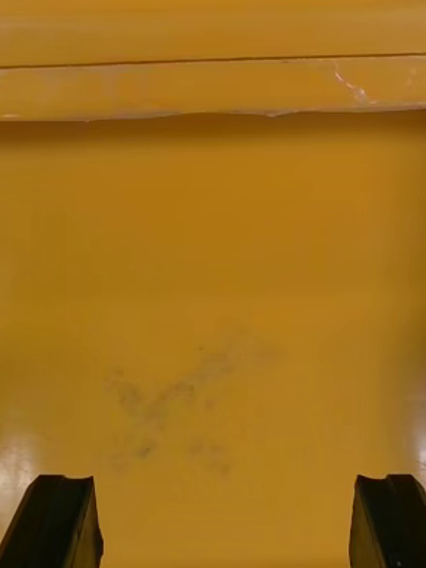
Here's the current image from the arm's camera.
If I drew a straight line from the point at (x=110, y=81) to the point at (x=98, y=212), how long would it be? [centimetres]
9 centimetres.
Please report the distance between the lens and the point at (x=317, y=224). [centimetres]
25 centimetres.
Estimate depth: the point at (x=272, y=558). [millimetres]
307 millimetres.
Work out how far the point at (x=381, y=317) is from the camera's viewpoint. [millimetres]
262 millimetres.
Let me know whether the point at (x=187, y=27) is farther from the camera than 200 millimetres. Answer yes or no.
No.
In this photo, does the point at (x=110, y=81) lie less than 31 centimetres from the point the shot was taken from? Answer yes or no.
Yes.
